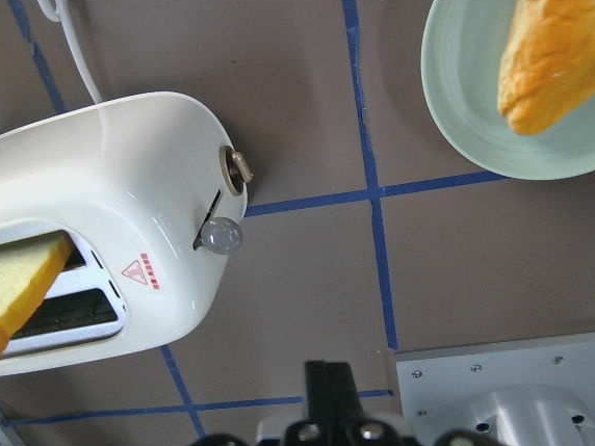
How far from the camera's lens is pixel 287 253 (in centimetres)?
45.5

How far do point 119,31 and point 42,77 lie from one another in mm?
79

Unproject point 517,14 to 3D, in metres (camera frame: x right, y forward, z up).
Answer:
(0.146, 0.316, 0.138)

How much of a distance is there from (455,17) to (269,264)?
0.863 ft

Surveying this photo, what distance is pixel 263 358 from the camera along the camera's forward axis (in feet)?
1.728

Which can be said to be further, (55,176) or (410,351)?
(410,351)

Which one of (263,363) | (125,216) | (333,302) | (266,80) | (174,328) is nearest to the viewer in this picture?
(125,216)

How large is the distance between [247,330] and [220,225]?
0.836 feet

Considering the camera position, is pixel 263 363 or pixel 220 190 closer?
pixel 220 190

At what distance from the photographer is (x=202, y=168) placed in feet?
1.062

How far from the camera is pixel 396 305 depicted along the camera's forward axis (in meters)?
0.478

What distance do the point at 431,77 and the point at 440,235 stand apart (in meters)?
0.150

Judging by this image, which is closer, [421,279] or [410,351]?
[421,279]

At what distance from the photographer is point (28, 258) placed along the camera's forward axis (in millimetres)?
273

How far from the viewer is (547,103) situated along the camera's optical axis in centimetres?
33.0

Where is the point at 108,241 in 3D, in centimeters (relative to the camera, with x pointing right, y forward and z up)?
(-10.3, 26.2, -1.0)

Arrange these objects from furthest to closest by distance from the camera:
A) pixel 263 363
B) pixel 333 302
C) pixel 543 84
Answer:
pixel 263 363 → pixel 333 302 → pixel 543 84

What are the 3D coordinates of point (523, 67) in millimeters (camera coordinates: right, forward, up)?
(151, 319, 104)

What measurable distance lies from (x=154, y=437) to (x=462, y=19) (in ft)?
1.896

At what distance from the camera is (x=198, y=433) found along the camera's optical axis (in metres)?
0.600

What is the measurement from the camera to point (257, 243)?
0.452 meters

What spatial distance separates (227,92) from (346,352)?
0.979ft

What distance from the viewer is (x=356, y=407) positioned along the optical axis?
0.128 metres
